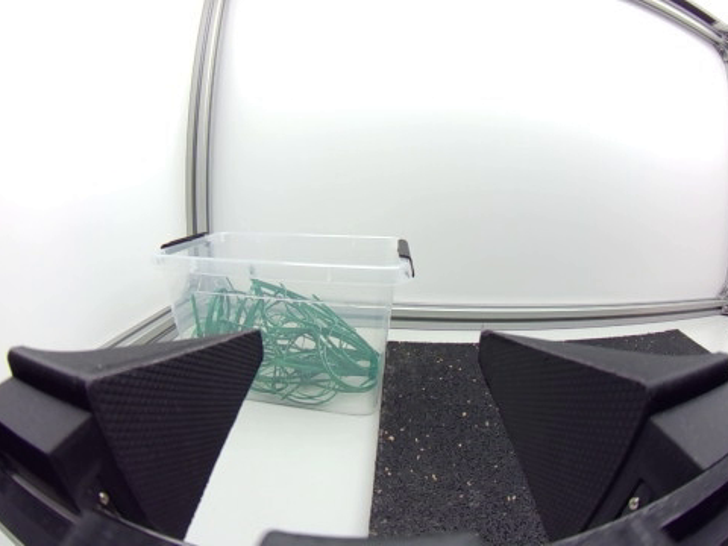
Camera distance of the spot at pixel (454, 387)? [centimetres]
39.7cm
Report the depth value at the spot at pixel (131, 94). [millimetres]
379mm
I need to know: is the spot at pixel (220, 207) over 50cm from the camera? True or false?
true
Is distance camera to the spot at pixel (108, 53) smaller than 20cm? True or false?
false
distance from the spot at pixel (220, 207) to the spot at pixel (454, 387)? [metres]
0.536m
